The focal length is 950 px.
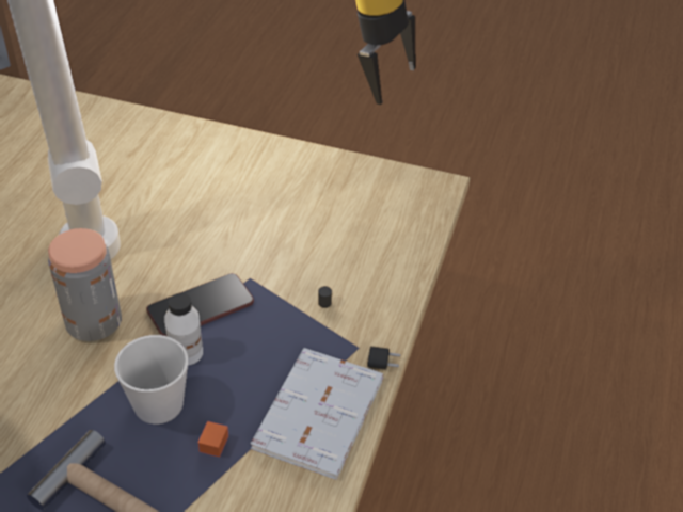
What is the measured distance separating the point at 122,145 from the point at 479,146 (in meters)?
1.308

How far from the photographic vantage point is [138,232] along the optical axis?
149.6 cm

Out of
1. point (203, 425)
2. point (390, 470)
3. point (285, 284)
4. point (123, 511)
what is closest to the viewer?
point (123, 511)

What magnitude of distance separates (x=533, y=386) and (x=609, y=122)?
1.060 meters

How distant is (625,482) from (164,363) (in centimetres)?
109.2

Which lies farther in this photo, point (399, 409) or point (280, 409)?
point (399, 409)

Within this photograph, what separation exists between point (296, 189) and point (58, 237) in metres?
0.448

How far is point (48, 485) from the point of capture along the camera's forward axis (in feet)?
3.723

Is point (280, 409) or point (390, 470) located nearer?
point (280, 409)

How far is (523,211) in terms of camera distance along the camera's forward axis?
250.1 cm

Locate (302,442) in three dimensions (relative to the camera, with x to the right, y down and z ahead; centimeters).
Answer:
(-5.0, 23.7, 120.6)

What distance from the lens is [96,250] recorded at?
1.247 metres

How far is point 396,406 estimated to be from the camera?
2.033 m

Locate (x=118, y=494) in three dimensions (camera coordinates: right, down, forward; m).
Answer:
(-0.266, 0.285, 1.129)

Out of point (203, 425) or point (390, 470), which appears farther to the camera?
point (390, 470)

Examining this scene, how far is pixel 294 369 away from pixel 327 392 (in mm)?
59

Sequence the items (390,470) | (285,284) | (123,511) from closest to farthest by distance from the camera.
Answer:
(123,511), (285,284), (390,470)

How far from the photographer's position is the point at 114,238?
1.437 metres

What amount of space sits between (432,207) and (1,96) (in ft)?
2.719

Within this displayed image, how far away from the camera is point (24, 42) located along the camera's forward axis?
3.882ft

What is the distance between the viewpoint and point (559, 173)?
8.600 ft

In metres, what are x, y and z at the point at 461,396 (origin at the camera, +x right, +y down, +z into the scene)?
(0.261, 0.305, 2.058)

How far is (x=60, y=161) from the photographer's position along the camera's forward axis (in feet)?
4.310
